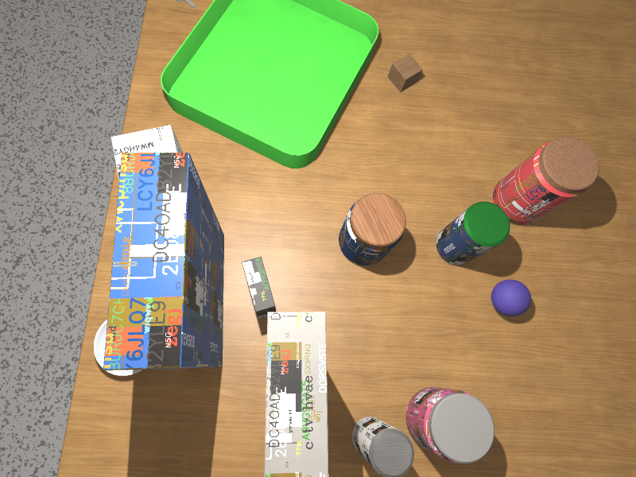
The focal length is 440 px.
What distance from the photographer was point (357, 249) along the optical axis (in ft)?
2.077

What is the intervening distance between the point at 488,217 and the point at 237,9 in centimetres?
58.6

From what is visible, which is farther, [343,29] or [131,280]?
[343,29]

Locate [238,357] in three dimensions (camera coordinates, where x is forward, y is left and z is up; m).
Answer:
(0.652, 0.117, -0.175)

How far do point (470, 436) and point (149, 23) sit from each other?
2.743ft

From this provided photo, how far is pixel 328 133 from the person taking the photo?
764 mm

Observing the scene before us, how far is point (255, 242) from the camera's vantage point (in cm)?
70.2

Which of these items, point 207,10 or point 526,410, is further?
point 207,10

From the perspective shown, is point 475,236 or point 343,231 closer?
point 475,236

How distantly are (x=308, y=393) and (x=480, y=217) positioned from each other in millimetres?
369

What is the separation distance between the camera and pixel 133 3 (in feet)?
5.376

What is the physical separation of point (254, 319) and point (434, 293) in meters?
0.284

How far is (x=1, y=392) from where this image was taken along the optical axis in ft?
4.091

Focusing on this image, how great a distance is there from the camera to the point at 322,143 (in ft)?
2.449

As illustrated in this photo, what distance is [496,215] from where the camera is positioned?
0.616 meters

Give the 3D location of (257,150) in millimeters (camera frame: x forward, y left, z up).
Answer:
(737, 101, 146)

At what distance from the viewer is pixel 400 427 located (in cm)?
64.4

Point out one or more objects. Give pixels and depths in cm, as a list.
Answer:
- ball [510,297]: 65.6 cm
- can [383,447]: 51.0 cm
- jar [547,180]: 61.5 cm
- box [258,287]: 59.6 cm
